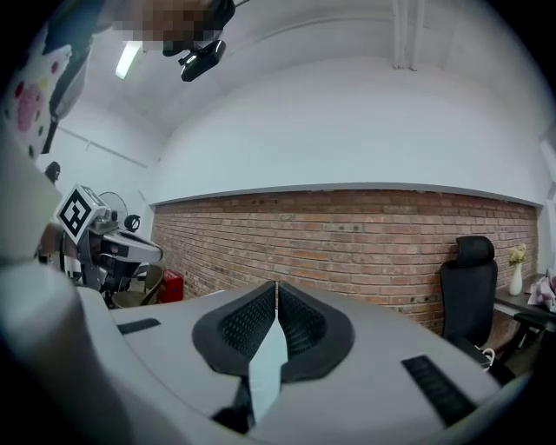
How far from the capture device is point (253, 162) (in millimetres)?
913

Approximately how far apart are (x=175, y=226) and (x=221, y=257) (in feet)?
3.293

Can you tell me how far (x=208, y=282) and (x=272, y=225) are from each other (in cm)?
81.5

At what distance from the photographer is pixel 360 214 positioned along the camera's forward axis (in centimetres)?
70.5

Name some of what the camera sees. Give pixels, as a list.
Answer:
- tablecloth (268,373)

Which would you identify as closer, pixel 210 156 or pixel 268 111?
pixel 268 111

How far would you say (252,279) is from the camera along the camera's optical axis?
89.8 cm

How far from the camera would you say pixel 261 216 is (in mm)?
968

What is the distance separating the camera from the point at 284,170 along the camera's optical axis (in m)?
0.798

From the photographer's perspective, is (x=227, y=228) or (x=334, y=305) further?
(x=227, y=228)

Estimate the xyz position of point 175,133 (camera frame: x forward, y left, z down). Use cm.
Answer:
(198.3, 209.9, -174.8)

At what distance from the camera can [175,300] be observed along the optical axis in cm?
110.2

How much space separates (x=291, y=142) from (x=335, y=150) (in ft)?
0.993

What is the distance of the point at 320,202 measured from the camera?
816mm

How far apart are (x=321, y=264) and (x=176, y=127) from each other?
11.514 feet

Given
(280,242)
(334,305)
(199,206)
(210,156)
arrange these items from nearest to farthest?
(334,305) < (280,242) < (210,156) < (199,206)

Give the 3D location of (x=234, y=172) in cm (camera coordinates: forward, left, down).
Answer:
(97.3, 34.4, -36.6)

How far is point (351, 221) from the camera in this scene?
721 millimetres
